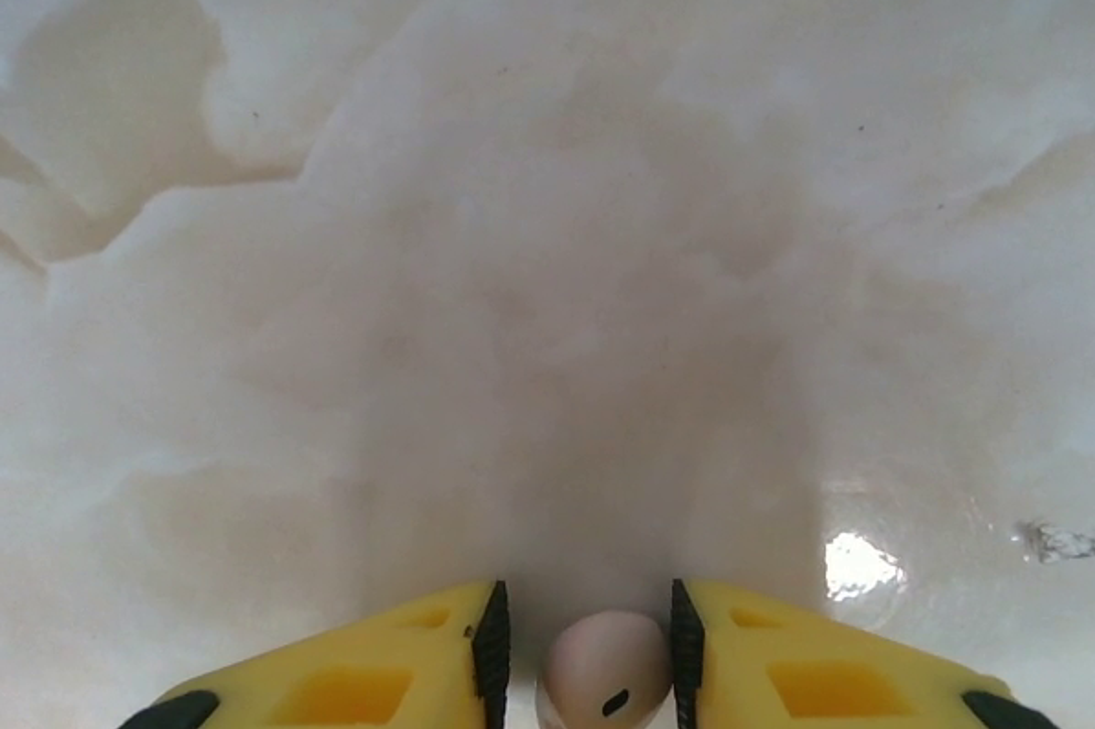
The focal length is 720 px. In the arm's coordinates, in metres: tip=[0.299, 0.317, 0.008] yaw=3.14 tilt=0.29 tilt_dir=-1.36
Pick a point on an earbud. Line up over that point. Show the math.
Earbud: at (605, 684)
Spot straight below the gripper: (591, 616)
Offset right in the image ≈ 0.002 m
Offset up in the image ≈ -0.004 m
Image right, in the arm's axes = (cos(yaw), sin(yaw)) = (cos(3.14), sin(3.14)) = (-1.000, 0.002)
Image up, in the arm's axes = (-sin(yaw), cos(yaw)) = (-0.002, -1.000)
Move = offset right × image right + offset up × image up = 0.002 × (-1.000, 0.002) + (-0.004) × (-0.002, -1.000) = (-0.002, 0.004) m
Goal = tip + move = (0.299, 0.317) + (-0.002, 0.004) = (0.297, 0.321) m
Length of the move = √((-0.002)² + 0.004²) = 0.004 m
Lined up to begin with (within 0.02 m)? 0.004 < 0.02, so yes
